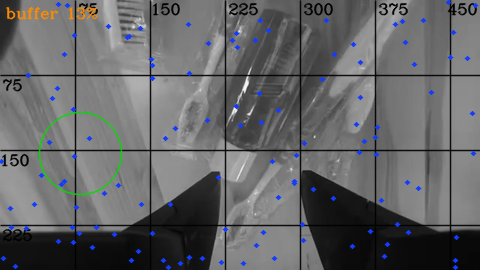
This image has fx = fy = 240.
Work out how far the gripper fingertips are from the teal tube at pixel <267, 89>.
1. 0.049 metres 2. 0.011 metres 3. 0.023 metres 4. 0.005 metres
1. 0.049 metres
